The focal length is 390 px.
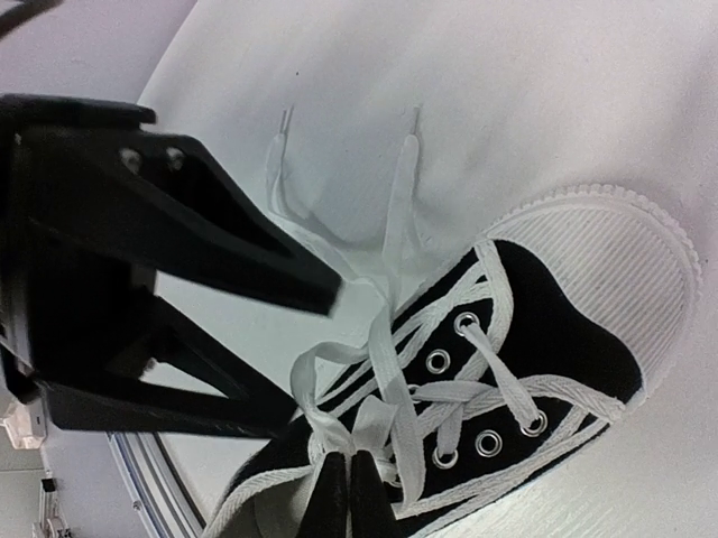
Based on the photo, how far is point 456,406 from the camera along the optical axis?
113mm

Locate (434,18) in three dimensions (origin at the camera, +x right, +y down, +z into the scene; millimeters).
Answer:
(52, -157, 203)

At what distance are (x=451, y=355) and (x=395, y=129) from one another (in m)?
0.14

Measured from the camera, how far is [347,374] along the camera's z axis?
0.14 m

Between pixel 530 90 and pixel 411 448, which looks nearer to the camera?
pixel 411 448

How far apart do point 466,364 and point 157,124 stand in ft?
1.47

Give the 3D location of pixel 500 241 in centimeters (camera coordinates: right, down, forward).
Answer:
(5.2, -1.0, 12.7)

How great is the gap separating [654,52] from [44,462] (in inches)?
41.95

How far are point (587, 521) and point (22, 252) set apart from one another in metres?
0.22

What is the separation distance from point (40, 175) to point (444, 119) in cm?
18.2

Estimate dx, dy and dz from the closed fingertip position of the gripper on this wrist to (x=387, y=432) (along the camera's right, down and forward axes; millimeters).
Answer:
(9, -2, 17)

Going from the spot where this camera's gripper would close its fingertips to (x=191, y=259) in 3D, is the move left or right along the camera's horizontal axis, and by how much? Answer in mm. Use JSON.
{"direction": "left", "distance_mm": 38}

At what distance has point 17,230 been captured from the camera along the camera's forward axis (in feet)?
0.24

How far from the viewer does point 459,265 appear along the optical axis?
137 mm

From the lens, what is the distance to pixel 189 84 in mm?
378

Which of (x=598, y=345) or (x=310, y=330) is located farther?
(x=310, y=330)

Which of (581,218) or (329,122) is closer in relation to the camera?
(581,218)

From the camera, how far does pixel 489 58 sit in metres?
0.18

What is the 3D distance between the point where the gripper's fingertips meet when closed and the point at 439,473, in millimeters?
33

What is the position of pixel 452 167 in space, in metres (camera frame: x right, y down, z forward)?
(0.051, -0.051, 0.185)

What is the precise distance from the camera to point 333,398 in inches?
5.39

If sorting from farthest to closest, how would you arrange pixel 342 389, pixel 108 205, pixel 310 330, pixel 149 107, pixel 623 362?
pixel 149 107
pixel 310 330
pixel 342 389
pixel 623 362
pixel 108 205

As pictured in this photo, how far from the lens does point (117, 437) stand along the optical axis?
335 millimetres

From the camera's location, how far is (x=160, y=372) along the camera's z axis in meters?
0.30

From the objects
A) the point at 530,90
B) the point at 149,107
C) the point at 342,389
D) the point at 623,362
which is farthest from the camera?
the point at 149,107

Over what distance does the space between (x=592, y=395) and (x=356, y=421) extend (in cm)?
7.6

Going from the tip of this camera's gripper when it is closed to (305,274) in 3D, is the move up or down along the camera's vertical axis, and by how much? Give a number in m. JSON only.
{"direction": "up", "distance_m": 0.050}
